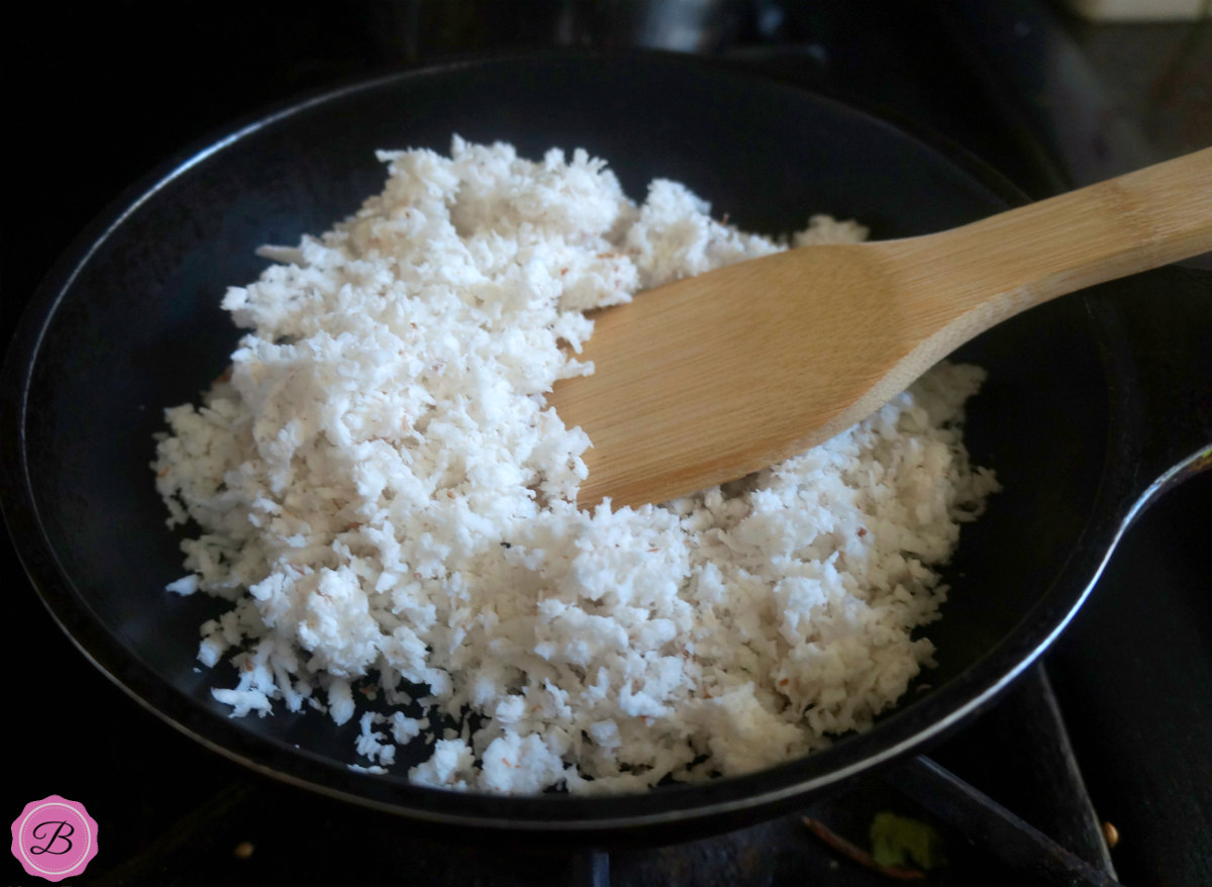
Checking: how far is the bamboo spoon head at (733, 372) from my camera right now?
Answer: about 8.9in
